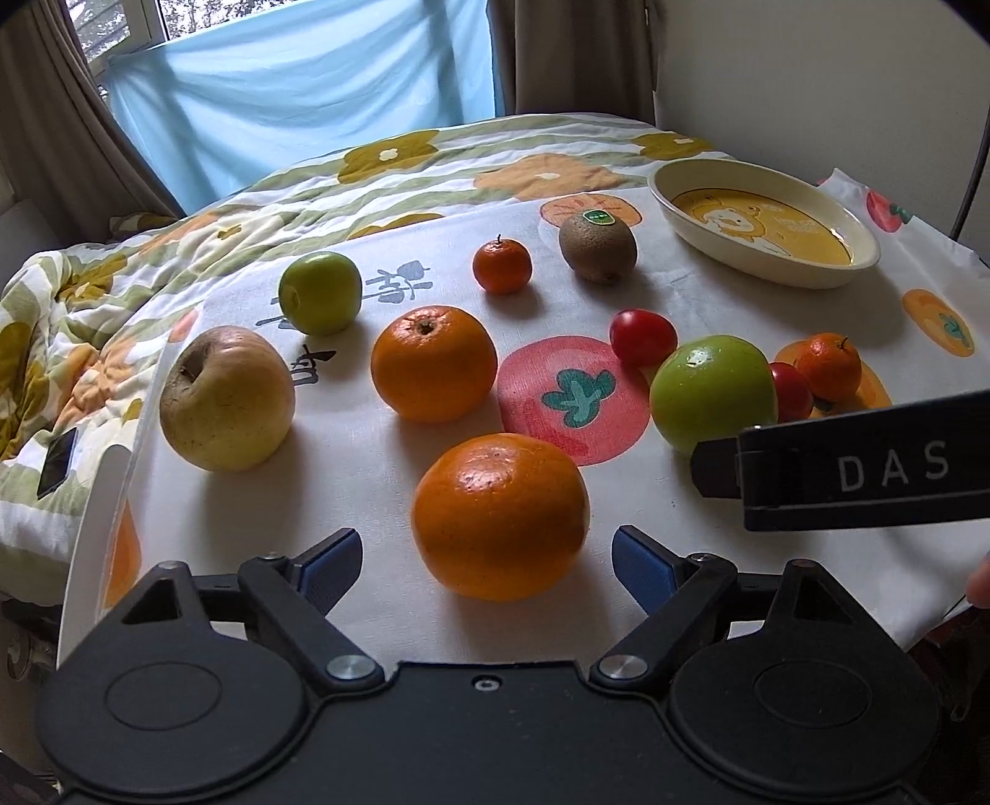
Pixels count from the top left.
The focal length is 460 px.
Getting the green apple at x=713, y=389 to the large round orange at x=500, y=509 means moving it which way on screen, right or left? left
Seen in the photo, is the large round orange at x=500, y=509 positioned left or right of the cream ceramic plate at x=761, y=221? left
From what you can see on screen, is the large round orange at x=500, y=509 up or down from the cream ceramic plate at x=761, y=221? down
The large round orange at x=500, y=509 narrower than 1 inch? no
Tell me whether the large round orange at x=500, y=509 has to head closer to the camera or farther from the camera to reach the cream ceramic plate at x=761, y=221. farther
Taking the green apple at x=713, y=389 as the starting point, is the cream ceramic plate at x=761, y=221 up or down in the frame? up
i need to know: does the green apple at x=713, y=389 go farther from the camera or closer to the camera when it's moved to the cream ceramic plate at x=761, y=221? farther
